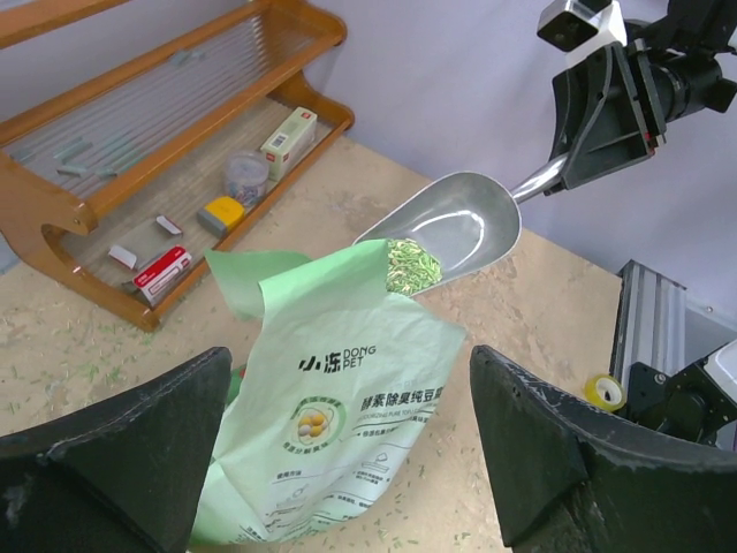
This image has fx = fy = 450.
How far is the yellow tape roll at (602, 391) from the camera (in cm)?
54.6
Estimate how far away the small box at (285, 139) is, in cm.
65.6
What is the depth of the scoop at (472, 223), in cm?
36.3
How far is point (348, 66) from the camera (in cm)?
71.9
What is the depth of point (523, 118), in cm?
65.7
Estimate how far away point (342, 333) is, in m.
0.296
